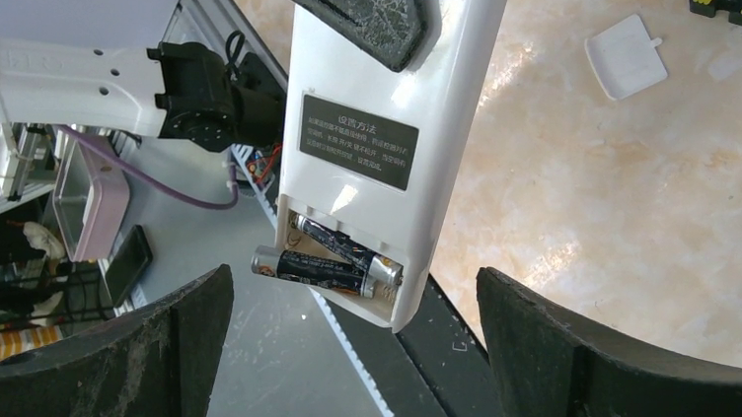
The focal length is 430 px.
Q: how far are the fingertips from the white cover plate near (627,56)? Report lengths in cm. My estimate: 25.8 cm.
